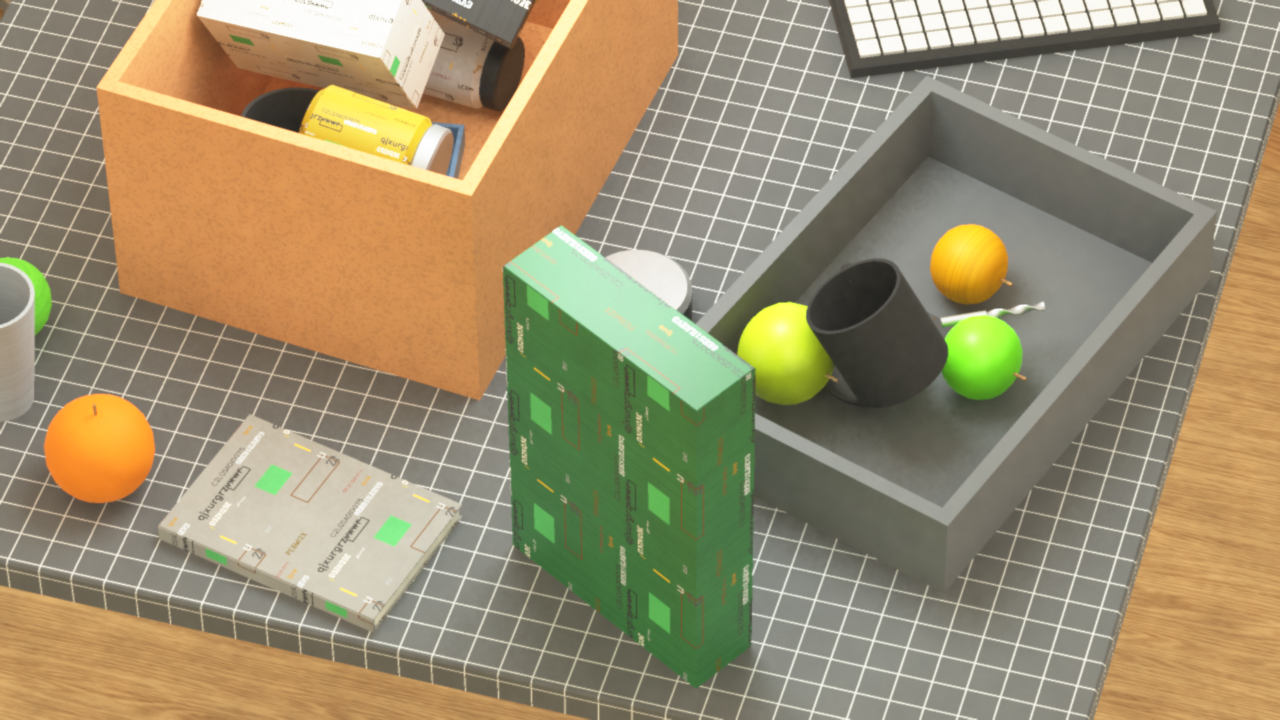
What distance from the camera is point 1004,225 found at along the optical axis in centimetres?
407.3

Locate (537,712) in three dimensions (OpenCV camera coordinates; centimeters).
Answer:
(-9.4, 32.3, 483.3)

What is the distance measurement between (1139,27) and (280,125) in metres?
0.70

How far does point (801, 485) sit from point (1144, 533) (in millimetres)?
256

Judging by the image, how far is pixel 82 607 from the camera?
492.1 cm

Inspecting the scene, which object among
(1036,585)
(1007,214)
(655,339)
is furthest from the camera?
(1007,214)

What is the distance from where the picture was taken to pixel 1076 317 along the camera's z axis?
13.147ft

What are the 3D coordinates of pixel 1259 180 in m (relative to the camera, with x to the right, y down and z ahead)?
(0.622, -0.180, 5.289)

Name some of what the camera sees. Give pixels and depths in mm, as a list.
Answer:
- book (311, 522): 3858 mm

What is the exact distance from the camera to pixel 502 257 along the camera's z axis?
3.91 m

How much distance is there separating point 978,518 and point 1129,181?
335 mm

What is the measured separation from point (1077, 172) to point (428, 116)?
0.52 meters

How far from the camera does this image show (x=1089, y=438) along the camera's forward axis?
3.93 metres

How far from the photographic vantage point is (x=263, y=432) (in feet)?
12.85

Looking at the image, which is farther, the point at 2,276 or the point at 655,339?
the point at 2,276

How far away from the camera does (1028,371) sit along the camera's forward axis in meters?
3.97

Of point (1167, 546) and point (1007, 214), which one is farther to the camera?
point (1167, 546)

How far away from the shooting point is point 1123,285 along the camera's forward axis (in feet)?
13.22
